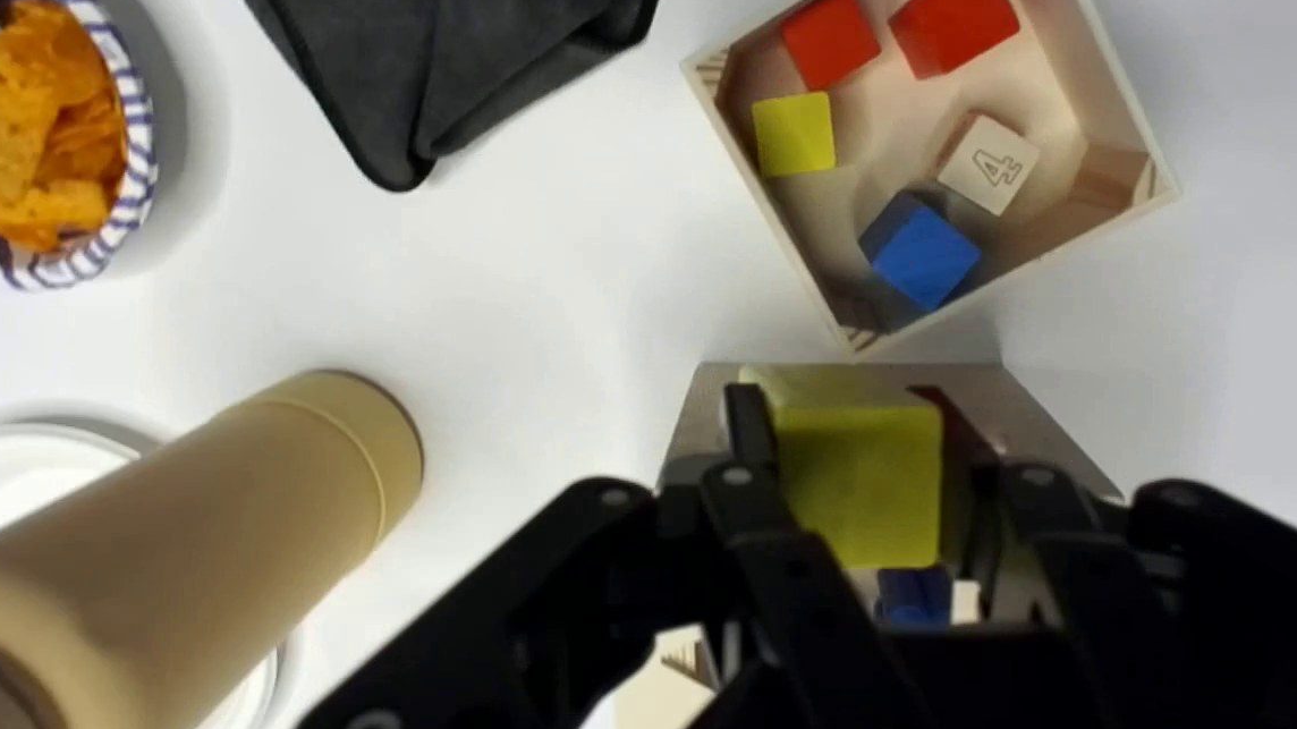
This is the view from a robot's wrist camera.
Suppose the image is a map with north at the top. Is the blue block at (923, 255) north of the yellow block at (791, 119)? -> no
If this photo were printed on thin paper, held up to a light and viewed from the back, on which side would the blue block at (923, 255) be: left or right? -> left
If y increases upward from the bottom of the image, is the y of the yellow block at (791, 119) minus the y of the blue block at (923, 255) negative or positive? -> positive
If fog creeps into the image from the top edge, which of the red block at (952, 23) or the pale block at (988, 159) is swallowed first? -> the red block
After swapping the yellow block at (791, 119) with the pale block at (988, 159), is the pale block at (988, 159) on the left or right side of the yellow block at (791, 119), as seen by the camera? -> left
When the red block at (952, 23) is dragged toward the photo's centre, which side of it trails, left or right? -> right
